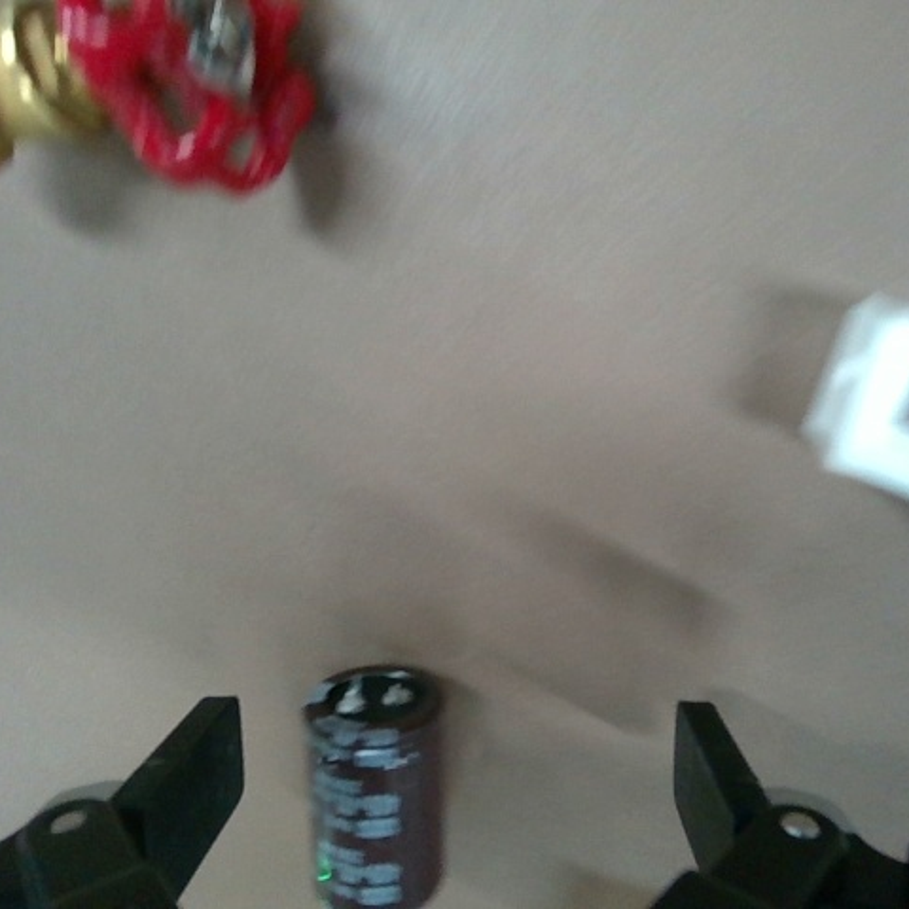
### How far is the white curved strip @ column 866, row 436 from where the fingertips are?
0.11 m.

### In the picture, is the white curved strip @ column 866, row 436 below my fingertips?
No.

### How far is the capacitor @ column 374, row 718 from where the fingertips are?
0.02 m.

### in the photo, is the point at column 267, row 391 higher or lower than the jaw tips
Higher.

